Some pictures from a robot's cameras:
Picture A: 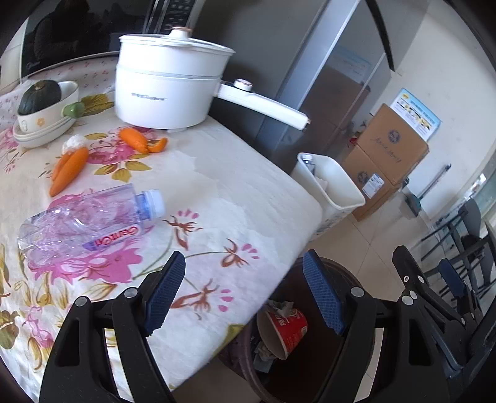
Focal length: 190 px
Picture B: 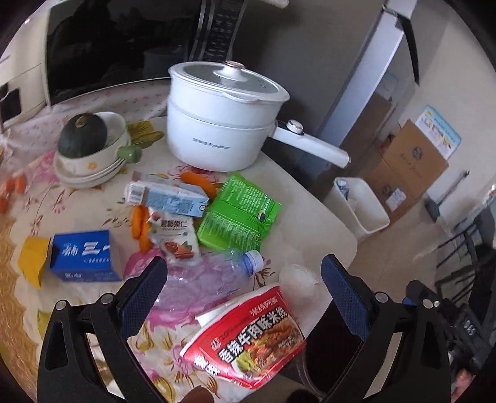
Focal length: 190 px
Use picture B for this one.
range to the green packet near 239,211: 12.3 in
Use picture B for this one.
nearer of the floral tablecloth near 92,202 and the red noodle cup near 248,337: the red noodle cup
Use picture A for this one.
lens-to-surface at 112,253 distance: 6.6 in
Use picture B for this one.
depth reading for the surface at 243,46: 21.6 in
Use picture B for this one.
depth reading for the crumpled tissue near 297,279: 9.9 in
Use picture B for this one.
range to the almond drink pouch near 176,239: 10.2 in
